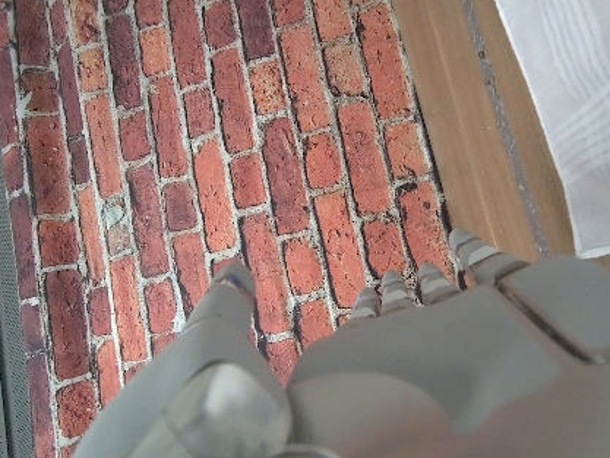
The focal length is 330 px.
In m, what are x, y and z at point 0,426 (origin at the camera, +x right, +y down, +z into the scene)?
(-1.044, 0.632, 1.276)

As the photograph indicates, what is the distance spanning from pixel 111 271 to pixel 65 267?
0.346 ft

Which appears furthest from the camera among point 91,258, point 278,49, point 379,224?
point 91,258

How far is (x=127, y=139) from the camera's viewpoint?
2.180 feet

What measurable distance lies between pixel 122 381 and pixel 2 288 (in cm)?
109.4

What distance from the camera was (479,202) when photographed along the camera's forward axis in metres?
0.341

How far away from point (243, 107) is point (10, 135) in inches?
19.05

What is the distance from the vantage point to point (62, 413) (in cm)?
64.6

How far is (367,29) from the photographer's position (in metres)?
0.552

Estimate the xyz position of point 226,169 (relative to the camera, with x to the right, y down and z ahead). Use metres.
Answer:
(-0.136, -0.098, 0.600)

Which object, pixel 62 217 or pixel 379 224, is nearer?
pixel 379 224

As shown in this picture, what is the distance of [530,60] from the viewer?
0.182m

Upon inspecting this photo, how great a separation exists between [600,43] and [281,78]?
517mm

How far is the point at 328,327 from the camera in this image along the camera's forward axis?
0.532 meters

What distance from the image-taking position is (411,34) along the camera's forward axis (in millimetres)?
454

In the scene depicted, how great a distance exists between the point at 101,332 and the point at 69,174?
0.298 m

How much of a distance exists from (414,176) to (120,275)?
1.828 feet

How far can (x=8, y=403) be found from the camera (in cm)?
130.8

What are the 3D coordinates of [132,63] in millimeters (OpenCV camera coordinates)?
(-328, -295, 677)

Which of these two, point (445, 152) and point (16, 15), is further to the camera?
point (16, 15)

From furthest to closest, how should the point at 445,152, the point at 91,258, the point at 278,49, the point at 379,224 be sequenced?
the point at 91,258, the point at 278,49, the point at 379,224, the point at 445,152

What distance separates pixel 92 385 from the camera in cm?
66.1

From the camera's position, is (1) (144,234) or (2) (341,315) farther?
(1) (144,234)
